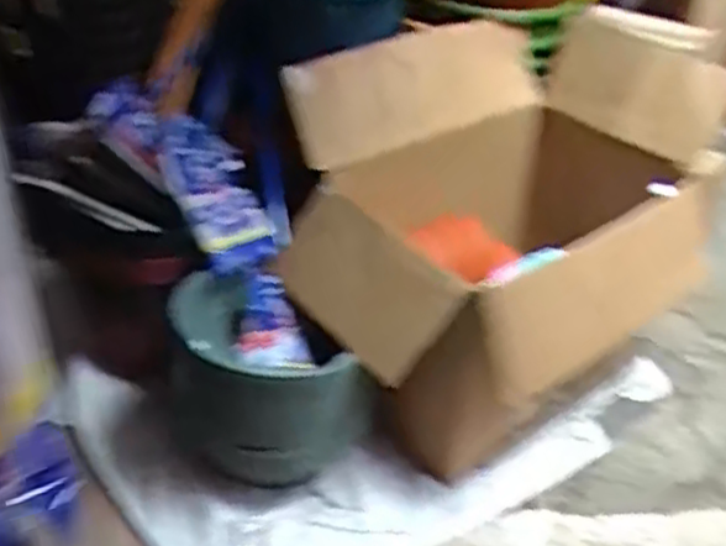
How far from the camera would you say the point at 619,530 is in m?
1.740

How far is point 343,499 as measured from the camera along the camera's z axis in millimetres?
1707

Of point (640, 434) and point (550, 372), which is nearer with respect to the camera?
point (550, 372)

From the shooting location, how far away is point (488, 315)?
4.918ft

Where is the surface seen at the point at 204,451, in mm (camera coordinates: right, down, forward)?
(-299, 337, 1689)

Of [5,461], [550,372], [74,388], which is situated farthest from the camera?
[74,388]

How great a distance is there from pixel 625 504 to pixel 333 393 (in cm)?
66.4

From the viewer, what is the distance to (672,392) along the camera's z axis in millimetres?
1968

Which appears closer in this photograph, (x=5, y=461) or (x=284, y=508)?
(x=5, y=461)

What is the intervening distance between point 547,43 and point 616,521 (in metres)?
1.012

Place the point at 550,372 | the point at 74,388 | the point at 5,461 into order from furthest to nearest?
the point at 74,388 > the point at 550,372 > the point at 5,461

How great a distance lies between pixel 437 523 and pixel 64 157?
0.993 metres

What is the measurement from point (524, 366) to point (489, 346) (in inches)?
3.83

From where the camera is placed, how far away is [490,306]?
4.922 ft

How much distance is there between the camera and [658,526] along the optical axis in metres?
1.761

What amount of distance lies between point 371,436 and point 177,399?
1.200ft

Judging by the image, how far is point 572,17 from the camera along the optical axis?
194.4cm

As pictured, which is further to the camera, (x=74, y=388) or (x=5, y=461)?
(x=74, y=388)

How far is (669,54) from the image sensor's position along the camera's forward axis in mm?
1727

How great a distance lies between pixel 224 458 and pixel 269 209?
48.8cm

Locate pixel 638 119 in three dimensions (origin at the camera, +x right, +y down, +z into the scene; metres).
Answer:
(0.569, -0.317, 1.841)

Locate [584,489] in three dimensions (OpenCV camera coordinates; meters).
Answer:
(0.447, 0.438, 1.806)

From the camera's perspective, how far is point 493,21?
1833 mm
